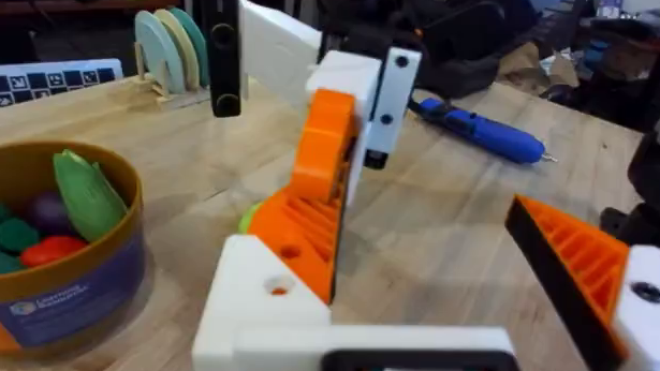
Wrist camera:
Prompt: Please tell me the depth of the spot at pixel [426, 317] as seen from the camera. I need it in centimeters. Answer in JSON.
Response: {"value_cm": 34.6}

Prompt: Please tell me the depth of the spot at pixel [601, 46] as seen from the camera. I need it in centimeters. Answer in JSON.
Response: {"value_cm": 167.9}

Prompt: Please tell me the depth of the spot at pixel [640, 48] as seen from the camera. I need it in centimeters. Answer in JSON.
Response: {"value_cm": 161.3}

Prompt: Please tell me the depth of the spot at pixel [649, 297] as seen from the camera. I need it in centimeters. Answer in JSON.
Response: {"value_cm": 10.9}

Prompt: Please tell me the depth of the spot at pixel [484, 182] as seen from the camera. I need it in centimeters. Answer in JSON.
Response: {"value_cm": 54.8}

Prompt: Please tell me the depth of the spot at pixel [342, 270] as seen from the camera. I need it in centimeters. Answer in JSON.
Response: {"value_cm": 37.3}

